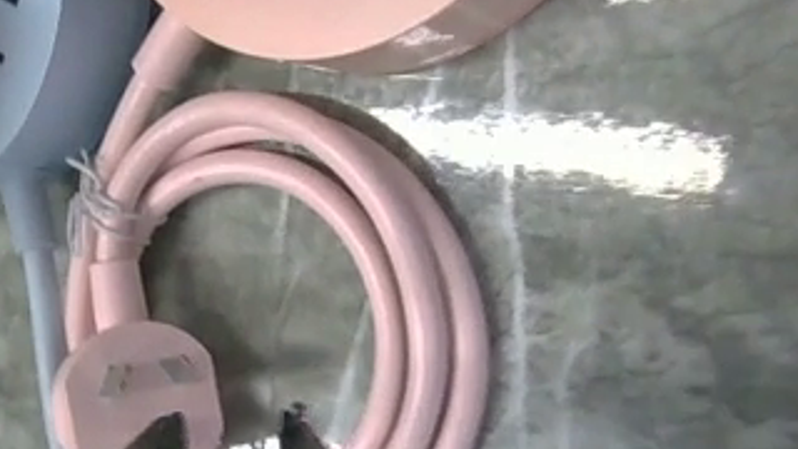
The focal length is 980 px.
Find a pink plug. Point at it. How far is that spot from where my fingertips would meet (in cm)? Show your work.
Where the fingertips would meet: pixel (228, 441), depth ≈ 14.9 cm
Pink plug: pixel (125, 395), depth ≈ 21.1 cm
Forward = object depth − fingertip depth = 21.1 − 14.9 = 6.2 cm
Right of the fingertips ≈ -2.4 cm
Down from the fingertips ≈ -0.2 cm
Straight-line distance = √(forward² + right² + down²) = √(6.2² + (-2.4)² + (-0.2)²) = 6.7 cm
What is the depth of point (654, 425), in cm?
17.4
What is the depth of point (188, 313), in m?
0.228
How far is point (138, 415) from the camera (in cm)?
21.2
